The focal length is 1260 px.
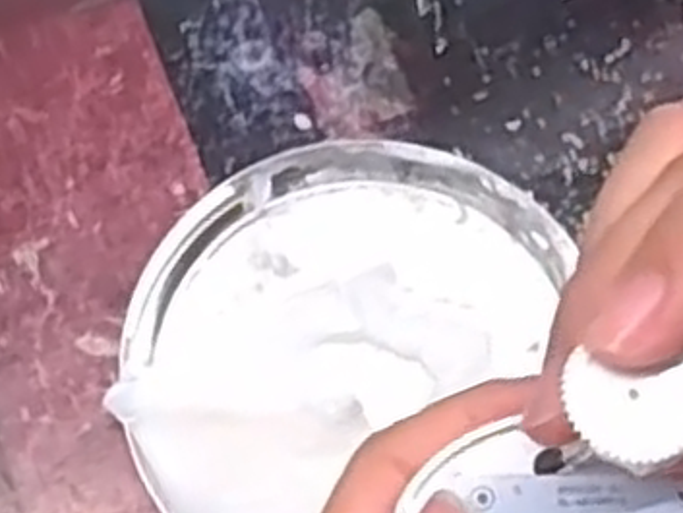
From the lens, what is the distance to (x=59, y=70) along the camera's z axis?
1.226 ft

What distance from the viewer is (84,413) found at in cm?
33.3

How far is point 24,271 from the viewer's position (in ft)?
1.132

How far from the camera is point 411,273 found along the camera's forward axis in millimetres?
348

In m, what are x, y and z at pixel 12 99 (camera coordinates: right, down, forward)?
(-0.097, -0.046, 0.369)

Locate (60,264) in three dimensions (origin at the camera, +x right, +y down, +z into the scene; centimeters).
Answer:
(-7.8, 0.2, 34.7)

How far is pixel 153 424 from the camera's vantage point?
0.313 meters

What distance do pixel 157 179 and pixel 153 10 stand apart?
0.184ft

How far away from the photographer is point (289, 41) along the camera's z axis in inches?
14.87

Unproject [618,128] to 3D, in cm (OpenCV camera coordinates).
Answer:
(8.1, -3.7, 37.0)

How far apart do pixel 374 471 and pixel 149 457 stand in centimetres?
8.9

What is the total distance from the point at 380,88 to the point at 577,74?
59mm

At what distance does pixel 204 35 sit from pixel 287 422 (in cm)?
13.4

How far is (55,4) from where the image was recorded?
1.255ft

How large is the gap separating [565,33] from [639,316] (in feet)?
0.713

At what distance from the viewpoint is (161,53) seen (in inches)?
14.78

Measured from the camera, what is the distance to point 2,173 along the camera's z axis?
357 mm

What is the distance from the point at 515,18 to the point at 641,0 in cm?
3.9
